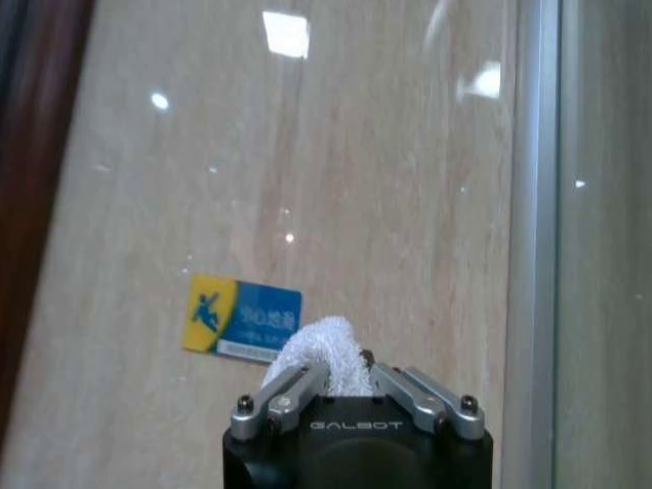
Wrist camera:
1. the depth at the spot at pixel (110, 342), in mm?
368mm
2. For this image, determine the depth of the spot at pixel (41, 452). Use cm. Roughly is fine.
35cm
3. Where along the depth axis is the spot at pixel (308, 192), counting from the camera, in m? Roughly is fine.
0.39m
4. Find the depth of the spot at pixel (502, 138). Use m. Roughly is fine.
0.40m
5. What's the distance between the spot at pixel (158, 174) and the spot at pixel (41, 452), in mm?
253mm
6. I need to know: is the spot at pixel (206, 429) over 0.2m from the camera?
Yep
